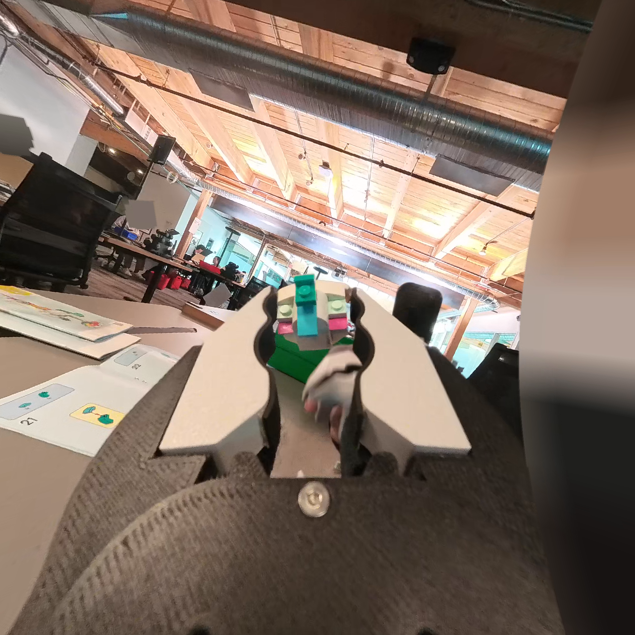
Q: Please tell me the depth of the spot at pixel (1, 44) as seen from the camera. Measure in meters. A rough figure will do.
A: 4.3
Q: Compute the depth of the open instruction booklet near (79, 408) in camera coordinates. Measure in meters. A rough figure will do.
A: 0.2
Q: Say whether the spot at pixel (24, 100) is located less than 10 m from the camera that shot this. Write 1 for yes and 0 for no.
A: 1
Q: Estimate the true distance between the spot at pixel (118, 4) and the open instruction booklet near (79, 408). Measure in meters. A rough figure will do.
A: 4.2
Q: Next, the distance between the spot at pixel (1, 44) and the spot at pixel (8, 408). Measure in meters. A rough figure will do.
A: 7.8
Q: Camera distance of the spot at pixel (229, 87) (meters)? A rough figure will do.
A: 2.7
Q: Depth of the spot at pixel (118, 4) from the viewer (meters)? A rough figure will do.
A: 2.6
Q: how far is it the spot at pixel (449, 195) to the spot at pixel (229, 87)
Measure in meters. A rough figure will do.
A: 3.5
